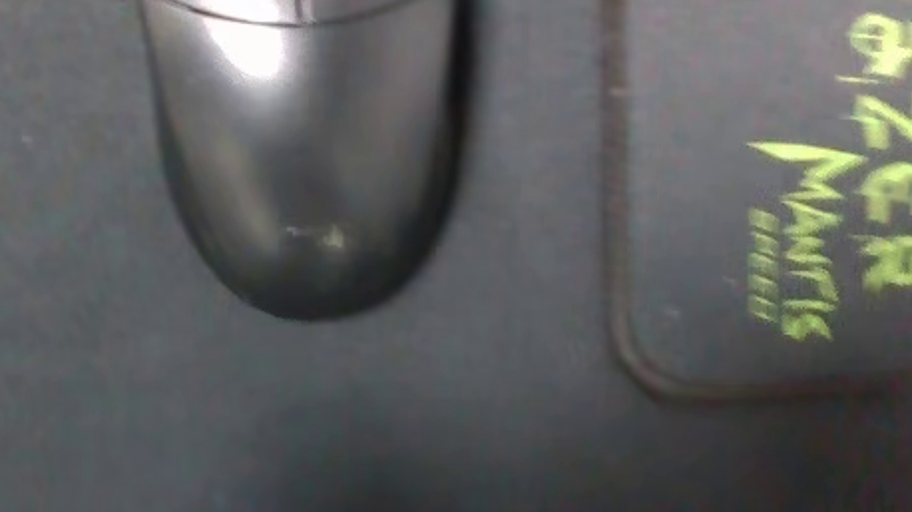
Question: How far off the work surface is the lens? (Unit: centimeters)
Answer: About 25.3 cm.

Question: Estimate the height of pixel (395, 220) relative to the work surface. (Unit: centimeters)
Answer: About 2.0 cm.

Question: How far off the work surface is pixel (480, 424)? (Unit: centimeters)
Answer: About 0.0 cm.

